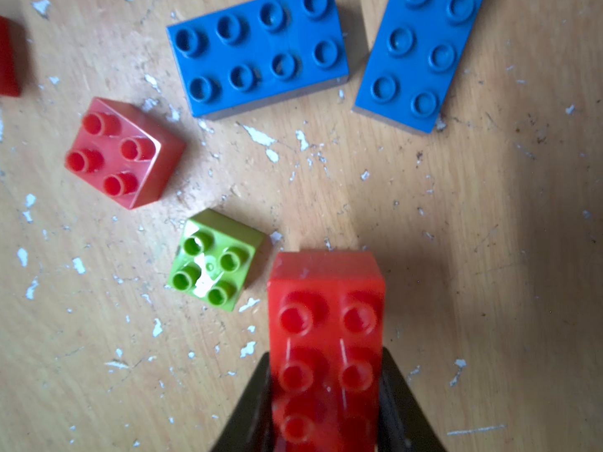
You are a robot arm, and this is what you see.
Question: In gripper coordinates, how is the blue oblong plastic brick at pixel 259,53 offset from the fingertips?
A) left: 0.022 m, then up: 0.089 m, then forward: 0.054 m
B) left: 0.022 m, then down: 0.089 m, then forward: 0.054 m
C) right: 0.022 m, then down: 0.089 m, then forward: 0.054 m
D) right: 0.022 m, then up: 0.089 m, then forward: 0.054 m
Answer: A

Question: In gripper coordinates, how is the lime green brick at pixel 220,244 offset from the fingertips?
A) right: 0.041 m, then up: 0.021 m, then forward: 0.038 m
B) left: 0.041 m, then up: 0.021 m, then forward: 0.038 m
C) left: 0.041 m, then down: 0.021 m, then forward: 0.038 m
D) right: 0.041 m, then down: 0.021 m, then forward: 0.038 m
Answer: B

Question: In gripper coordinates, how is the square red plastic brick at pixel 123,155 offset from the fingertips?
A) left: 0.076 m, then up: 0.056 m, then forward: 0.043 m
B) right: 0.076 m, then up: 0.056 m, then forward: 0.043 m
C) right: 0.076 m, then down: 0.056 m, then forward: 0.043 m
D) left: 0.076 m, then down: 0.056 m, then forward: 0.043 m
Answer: A

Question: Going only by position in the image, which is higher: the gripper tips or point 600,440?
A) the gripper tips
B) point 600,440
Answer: A

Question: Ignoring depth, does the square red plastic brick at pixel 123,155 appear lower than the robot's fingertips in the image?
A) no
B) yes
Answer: A

